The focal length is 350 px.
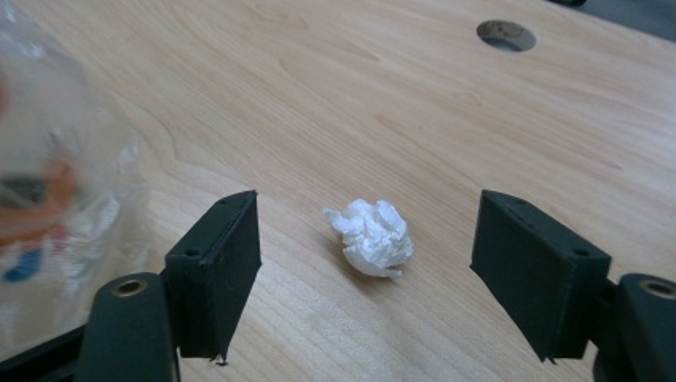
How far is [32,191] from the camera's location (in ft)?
0.35

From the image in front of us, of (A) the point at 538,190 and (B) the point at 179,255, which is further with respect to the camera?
(A) the point at 538,190

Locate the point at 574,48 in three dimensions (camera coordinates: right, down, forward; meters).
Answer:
(0.197, -0.118, 0.286)

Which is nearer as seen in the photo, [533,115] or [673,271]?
[673,271]

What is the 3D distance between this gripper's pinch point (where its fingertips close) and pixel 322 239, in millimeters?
70

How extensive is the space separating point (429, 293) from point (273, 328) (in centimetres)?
7.3

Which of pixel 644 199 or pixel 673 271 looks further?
pixel 644 199

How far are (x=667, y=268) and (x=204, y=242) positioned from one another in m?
0.22

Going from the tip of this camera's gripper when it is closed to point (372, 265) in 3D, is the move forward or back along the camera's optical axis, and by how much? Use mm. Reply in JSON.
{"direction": "forward", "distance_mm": 36}

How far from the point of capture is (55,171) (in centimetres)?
11.2

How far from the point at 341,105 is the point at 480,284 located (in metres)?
0.14

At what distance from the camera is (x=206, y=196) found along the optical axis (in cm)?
19.1

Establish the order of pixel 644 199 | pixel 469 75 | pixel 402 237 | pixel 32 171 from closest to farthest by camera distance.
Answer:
1. pixel 32 171
2. pixel 402 237
3. pixel 644 199
4. pixel 469 75

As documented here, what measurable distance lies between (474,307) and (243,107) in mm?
184

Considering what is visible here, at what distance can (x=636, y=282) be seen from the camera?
6.5 cm

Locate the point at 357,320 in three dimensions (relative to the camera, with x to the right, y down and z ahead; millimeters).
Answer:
(9, 58, 155)

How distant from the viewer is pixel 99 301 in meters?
0.06

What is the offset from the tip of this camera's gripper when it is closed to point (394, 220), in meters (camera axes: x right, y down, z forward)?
(0.016, 0.006, 0.038)

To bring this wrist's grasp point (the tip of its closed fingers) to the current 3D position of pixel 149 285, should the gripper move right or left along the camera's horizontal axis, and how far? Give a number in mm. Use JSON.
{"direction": "left", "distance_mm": 44}

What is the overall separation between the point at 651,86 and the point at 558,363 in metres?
0.24

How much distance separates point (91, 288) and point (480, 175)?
0.640ft

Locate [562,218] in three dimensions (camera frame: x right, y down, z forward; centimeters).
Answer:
(12.3, 1.6, 18.9)

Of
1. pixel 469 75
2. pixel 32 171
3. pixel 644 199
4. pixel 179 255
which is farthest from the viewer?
pixel 469 75

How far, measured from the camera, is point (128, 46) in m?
0.27

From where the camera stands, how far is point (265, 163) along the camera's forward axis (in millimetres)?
206

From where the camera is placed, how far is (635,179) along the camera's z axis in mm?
206

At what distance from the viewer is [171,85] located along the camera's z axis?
0.804 feet
